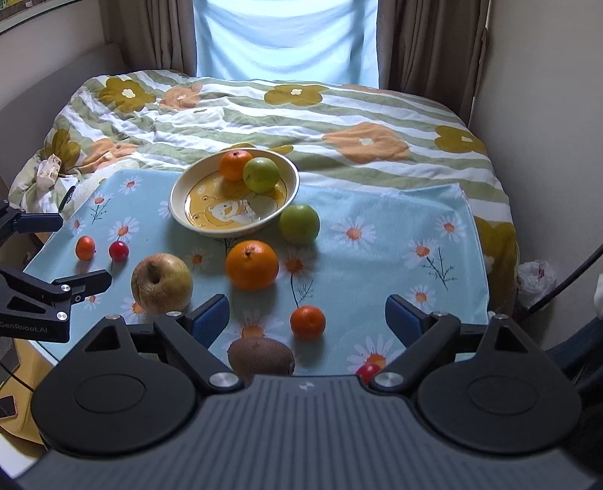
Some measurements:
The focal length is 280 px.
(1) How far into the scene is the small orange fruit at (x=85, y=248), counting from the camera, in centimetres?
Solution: Around 33.6 centimetres.
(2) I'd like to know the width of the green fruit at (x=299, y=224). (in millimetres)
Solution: Just about 52 millimetres.
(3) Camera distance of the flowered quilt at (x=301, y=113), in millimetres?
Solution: Depth: 1024 millimetres.
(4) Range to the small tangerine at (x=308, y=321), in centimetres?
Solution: About 27.2 centimetres from the camera.
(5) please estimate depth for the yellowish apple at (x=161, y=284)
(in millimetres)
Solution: Somewhere near 266 millimetres.
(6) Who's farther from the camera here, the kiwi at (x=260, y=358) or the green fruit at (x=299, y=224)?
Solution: The more distant is the green fruit.
